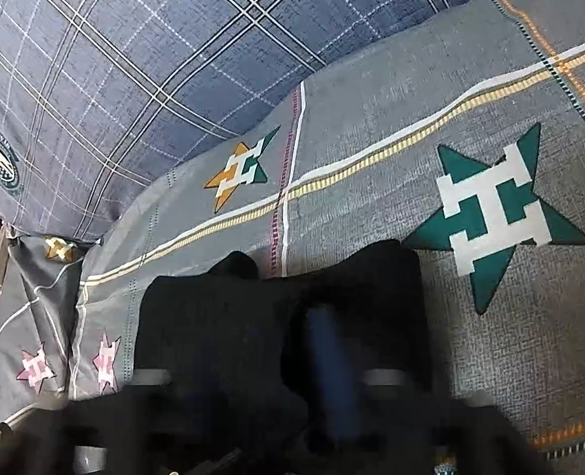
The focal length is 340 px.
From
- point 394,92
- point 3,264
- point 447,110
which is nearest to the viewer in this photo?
point 447,110

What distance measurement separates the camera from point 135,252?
42.8 centimetres

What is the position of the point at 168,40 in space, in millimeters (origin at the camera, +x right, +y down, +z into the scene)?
(-132, -216, 306)

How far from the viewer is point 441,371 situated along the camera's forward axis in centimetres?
15.3

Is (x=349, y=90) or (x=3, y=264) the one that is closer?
(x=349, y=90)

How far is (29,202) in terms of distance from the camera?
0.533 metres

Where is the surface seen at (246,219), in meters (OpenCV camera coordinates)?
(-0.041, -0.016, 0.297)

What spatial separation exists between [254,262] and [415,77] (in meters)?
0.195

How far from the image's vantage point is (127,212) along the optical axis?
1.640 feet

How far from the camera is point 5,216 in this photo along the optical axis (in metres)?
0.578

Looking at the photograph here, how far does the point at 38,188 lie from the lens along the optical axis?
50.1 centimetres

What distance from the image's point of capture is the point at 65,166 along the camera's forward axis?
45.5cm

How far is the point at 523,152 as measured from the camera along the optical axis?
0.521 feet

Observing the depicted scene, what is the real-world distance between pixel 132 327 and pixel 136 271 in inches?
3.10

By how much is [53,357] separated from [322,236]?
0.570 m

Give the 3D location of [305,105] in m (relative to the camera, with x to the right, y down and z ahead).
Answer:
(0.015, -0.133, 0.323)

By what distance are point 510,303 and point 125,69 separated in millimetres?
432

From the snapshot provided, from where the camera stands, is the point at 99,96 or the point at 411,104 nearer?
the point at 411,104

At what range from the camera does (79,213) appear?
21.24 inches

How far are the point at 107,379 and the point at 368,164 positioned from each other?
0.392 meters

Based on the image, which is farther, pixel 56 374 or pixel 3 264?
pixel 3 264

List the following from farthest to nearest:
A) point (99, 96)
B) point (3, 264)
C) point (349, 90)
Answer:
point (3, 264)
point (99, 96)
point (349, 90)

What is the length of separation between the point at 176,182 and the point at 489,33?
40.9 cm
